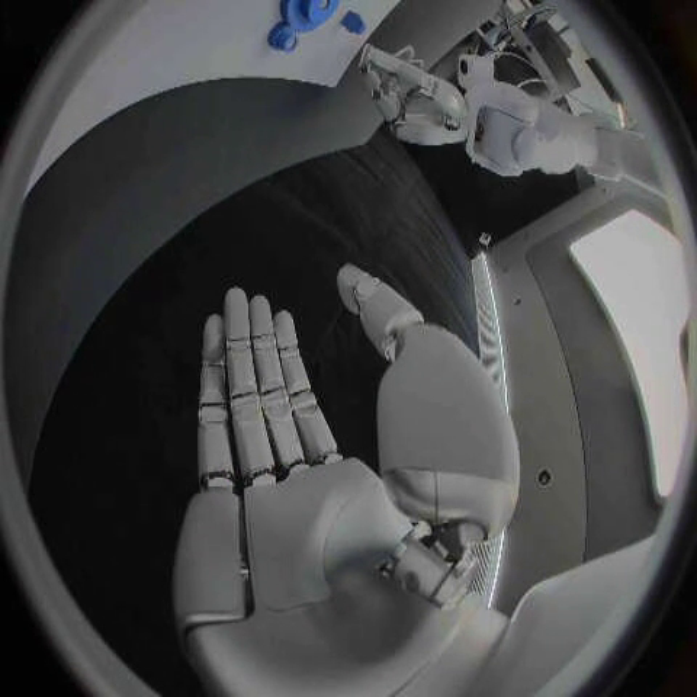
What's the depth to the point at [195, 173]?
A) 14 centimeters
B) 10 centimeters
A)
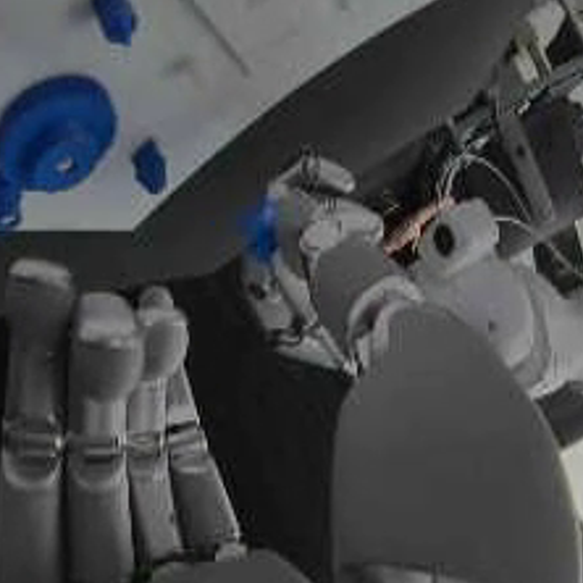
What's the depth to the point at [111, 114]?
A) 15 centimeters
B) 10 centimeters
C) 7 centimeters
A)
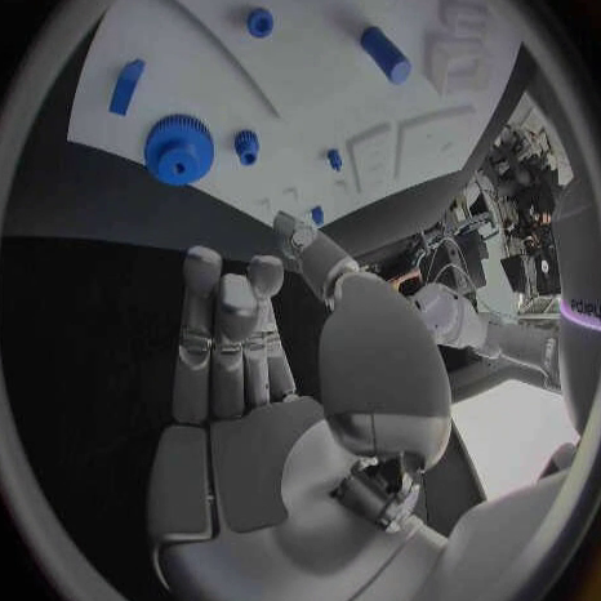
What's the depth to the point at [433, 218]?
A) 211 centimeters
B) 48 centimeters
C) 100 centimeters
B)
